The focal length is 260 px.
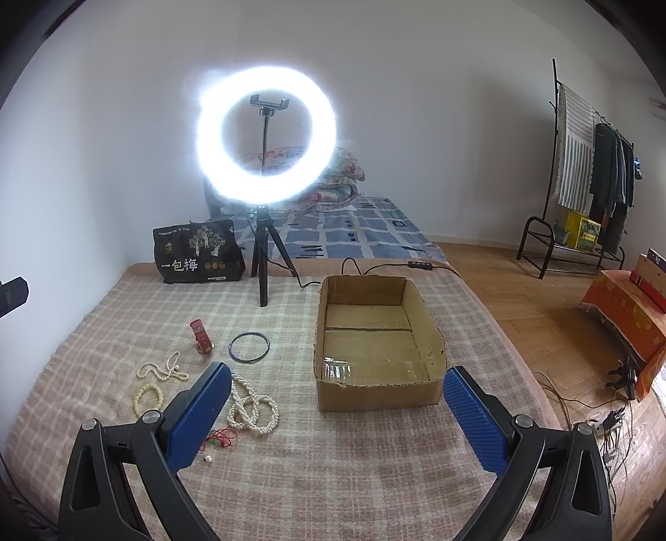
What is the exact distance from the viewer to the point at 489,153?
4.762ft

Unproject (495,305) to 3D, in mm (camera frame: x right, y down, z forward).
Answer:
(805, 81, 1106)

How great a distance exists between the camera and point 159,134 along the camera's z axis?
64.1 cm

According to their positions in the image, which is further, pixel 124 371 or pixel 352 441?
pixel 124 371

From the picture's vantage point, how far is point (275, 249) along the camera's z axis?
2.643ft

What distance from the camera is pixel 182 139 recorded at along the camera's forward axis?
809mm

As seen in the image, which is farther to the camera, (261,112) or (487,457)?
(261,112)

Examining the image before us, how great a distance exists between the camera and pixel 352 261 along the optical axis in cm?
69.2

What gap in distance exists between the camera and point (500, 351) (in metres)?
0.376

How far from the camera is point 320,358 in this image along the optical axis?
355 mm

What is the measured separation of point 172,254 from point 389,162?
146.7cm

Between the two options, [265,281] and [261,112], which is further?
[265,281]

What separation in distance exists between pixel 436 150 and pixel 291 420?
1795 mm

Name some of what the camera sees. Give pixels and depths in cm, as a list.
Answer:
- seemingly empty cardboard box (376, 391): 27.0 cm
- bed (333, 470): 23.4 cm

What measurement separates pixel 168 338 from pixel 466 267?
1573 mm

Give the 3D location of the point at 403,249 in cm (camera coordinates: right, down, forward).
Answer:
(22.5, -13.0, 81.8)

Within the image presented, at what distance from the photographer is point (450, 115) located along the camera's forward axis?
4.366 ft

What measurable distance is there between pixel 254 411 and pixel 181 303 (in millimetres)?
343
